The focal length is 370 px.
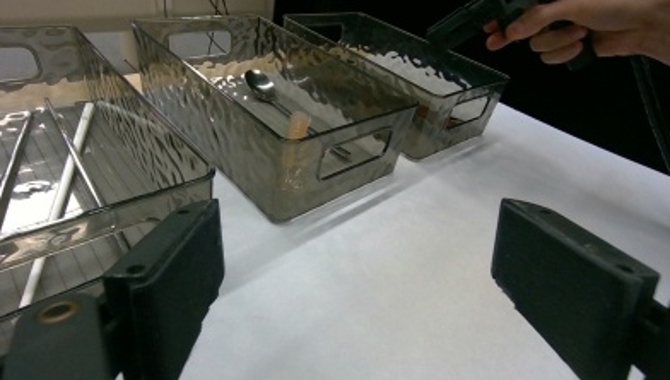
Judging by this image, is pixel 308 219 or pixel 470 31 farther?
pixel 470 31

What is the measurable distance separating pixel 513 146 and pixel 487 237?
20.5cm

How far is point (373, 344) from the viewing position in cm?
22.3

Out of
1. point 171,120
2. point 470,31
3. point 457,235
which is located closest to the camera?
point 457,235

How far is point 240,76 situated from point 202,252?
1.458ft

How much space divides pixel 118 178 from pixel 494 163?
15.14 inches

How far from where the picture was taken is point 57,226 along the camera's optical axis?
0.505ft

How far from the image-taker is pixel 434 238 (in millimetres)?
309

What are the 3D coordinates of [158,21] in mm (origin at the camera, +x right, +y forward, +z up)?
(-185, 385, 176)

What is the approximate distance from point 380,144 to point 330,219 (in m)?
0.108

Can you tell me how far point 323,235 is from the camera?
289 mm

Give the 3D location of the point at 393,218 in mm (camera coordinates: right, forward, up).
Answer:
(51, 321, -24)

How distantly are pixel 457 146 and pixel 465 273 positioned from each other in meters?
0.205

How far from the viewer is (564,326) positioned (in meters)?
0.079

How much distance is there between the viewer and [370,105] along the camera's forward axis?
37.4 centimetres

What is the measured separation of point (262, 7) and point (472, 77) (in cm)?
160.2

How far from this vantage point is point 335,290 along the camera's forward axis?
25.0 cm

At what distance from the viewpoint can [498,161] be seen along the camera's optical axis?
0.436m

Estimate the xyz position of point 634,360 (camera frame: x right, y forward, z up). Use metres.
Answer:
(0.055, 0.068, -0.031)

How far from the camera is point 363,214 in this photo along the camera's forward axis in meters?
0.317

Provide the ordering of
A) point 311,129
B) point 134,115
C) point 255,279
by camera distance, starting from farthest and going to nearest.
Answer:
point 311,129 > point 134,115 > point 255,279

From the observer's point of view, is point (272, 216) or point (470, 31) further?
point (470, 31)

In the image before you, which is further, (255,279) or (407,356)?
(255,279)
